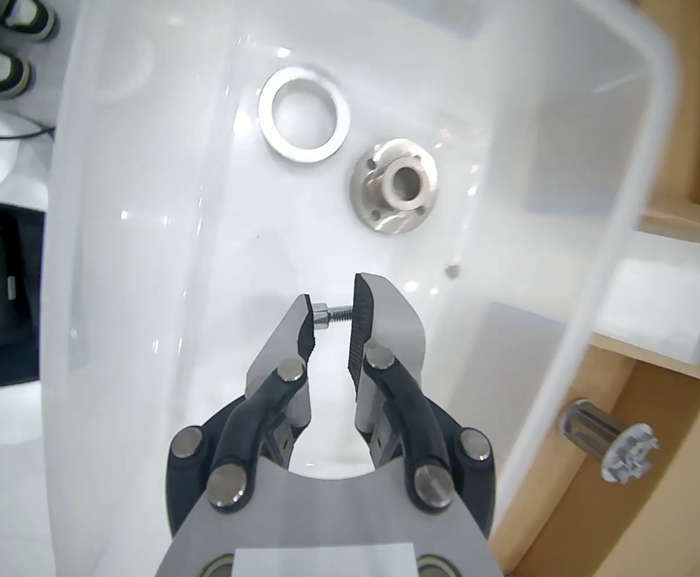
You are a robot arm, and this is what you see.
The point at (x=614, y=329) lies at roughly 11 inches from the camera.
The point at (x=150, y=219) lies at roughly 6 inches from the camera.
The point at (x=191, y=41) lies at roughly 5 inches from the camera.
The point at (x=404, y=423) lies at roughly 3 inches from the camera.
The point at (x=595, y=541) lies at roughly 10 inches from the camera.
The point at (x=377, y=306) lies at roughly 4 inches from the camera.
